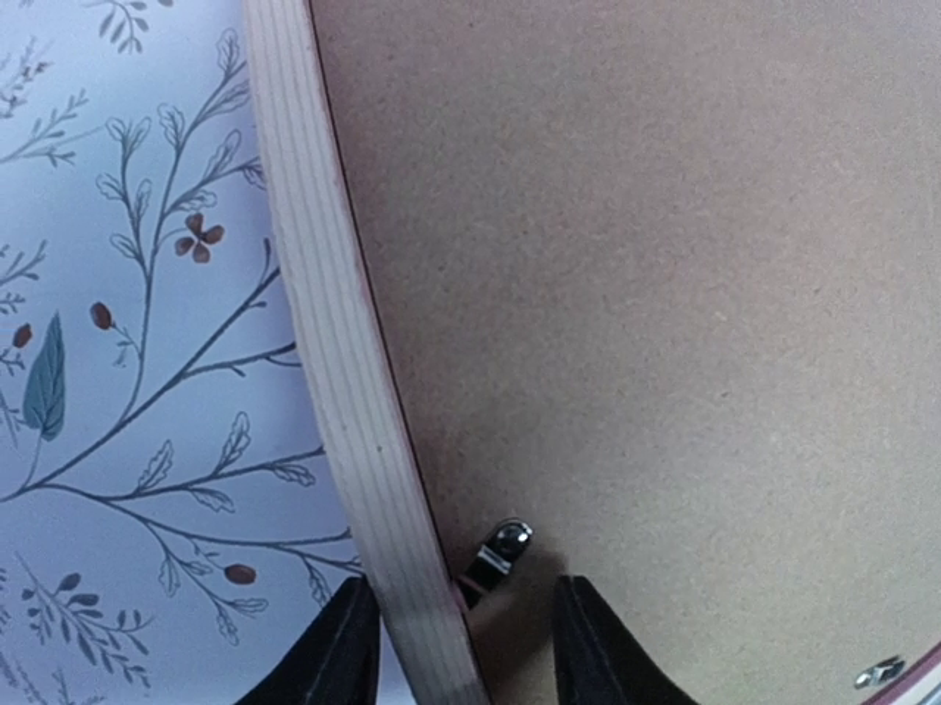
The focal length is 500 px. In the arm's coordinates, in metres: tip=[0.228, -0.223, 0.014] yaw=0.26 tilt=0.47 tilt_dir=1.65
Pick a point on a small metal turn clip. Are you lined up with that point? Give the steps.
Small metal turn clip: at (507, 542)
Going straight down, the gripper lands at: (467, 599)
Error right in the image ≈ 0.010 m
Error up in the image ≈ 0.010 m
Image right, in the arm's axes = (cos(yaw), sin(yaw)) = (cos(0.26), sin(0.26)) = (0.966, 0.257)
Image up, in the arm's axes = (-sin(yaw), cos(yaw)) = (-0.257, 0.966)
Move = error right × image right + error up × image up = 0.010 × (0.966, 0.257) + 0.010 × (-0.257, 0.966) = (0.007, 0.012) m
Target = tip + move = (0.228, -0.223) + (0.007, 0.012) = (0.235, -0.211) m
Distance to move = √(0.007² + 0.012²) = 0.014 m
Lined up (within 0.02 m)? 0.014 < 0.02, so yes
